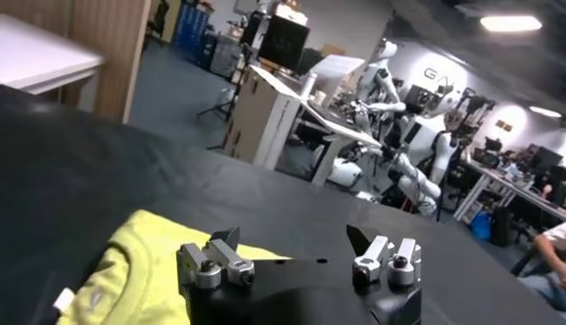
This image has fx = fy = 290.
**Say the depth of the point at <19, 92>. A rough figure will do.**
0.52 m

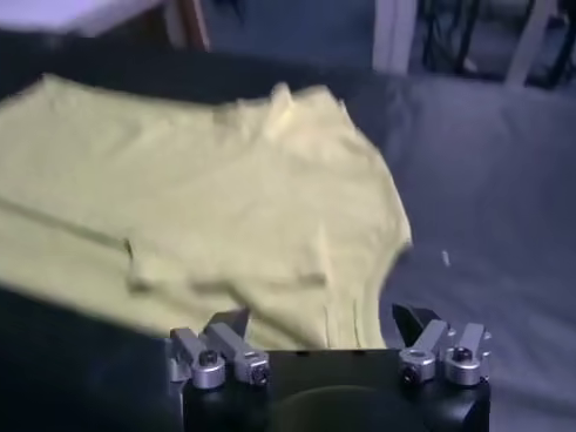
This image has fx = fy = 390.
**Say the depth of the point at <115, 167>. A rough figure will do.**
0.47 m

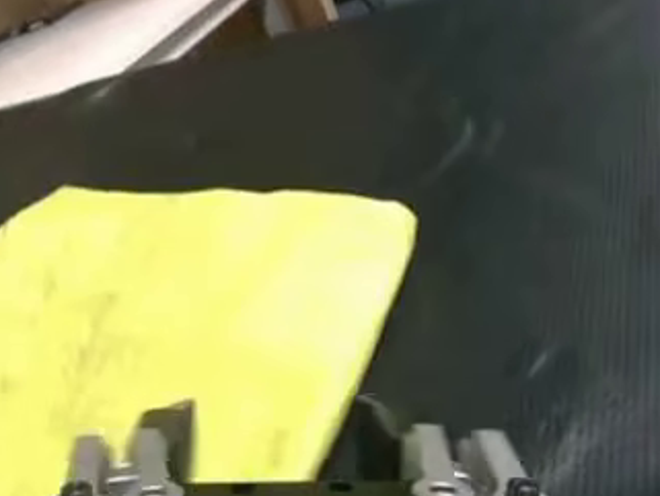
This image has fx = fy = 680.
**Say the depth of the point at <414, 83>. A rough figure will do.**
0.45 m

